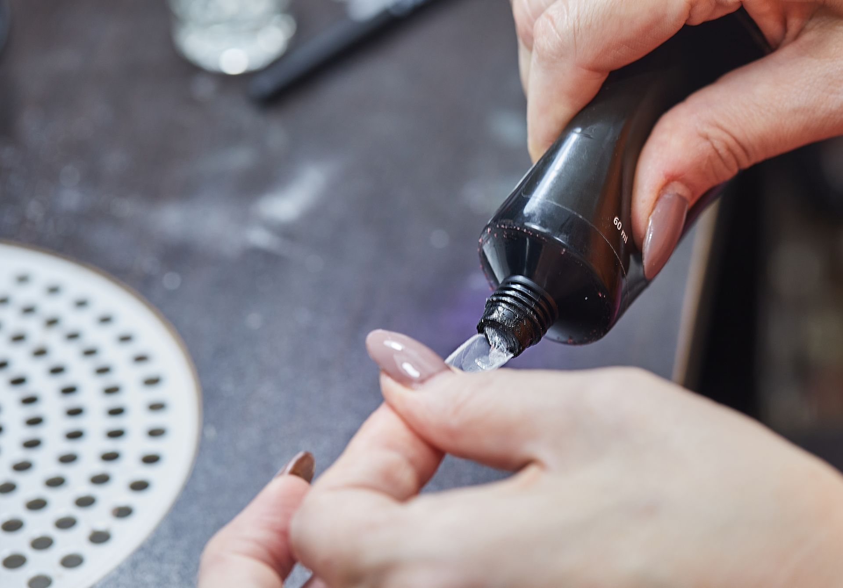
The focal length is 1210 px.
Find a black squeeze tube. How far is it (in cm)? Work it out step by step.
Pixel: (591, 197)
Endpoints: (500, 344), (735, 12)
Apparent size = √((735 - 500)² + (344 - 12)²) = 407 px
Actual size ≈ 8.6 cm
Depth = focal length × actual size / apparent size = 1210 × 8.6 / 407 = 25.6 cm
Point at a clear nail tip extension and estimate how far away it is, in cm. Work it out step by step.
Pixel: (478, 355)
Endpoints: (448, 357), (512, 354)
Apparent size = √((512 - 448)² + (357 - 354)²) = 64 px
Actual size ≈ 1.4 cm
Depth = focal length × actual size / apparent size = 1210 × 1.4 / 64 = 26.5 cm
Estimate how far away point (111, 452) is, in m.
0.278
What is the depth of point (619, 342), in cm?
31.2
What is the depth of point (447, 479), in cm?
27.7
